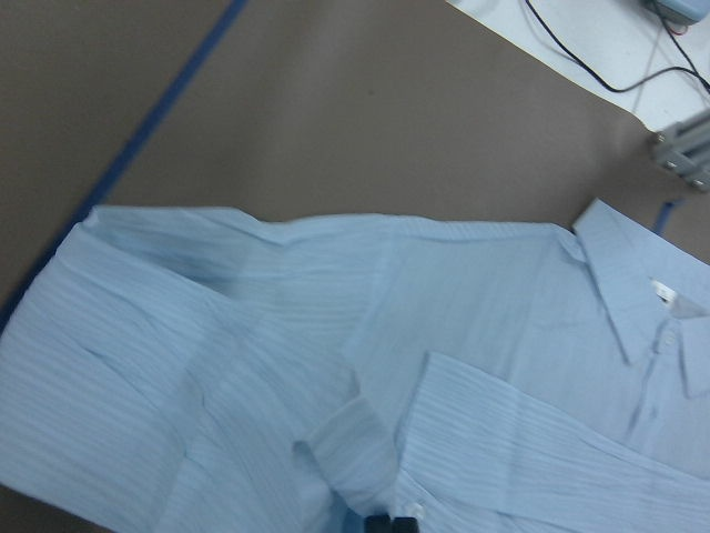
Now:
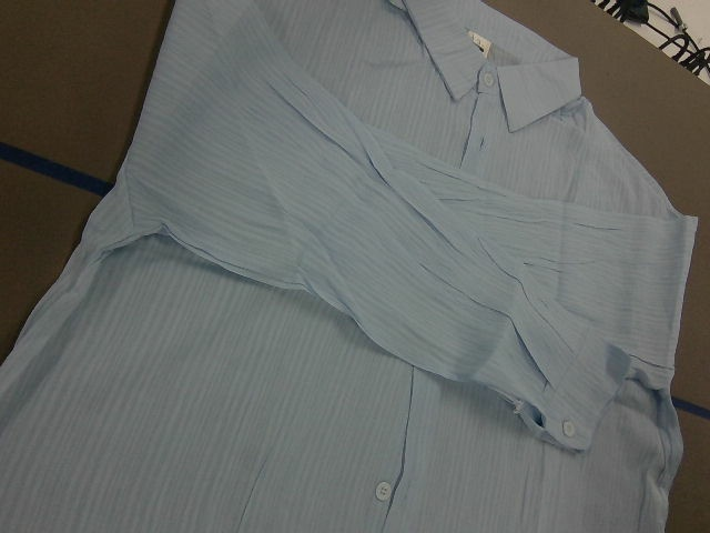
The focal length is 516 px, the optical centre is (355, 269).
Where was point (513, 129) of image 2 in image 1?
[690, 394]
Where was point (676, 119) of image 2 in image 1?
out of view
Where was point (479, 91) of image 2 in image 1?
[658, 351]
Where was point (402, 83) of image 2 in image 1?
[572, 346]
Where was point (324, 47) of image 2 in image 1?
[495, 308]
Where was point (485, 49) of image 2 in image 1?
[669, 300]
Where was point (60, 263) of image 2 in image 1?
out of view
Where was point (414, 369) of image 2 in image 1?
out of view
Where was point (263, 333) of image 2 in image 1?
out of view
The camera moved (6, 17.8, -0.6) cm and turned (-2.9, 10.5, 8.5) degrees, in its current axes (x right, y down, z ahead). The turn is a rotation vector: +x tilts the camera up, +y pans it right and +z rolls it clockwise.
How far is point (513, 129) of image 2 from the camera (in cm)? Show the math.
In image 1: (690, 394)
Lens distortion: small
With the camera's turn undone = (690, 394) rotated by (2.9, -10.5, -8.5) degrees = (578, 317)
Parallax in y = 317 - 129 = 188 px
Pixels from centre = 317 - 269 = 48 px
Depth = (focal length * move down - pixels from centre * move ahead) / parallax = (516 * 17.8 - 48 * (-0.6)) / 188 = (9184.8 - (-28.8)) / 188 = 9213.6 / 188 = 49.0 cm
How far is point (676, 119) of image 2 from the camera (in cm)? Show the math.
In image 1: out of view, so can't triangulate
Depth: about 59.8 cm
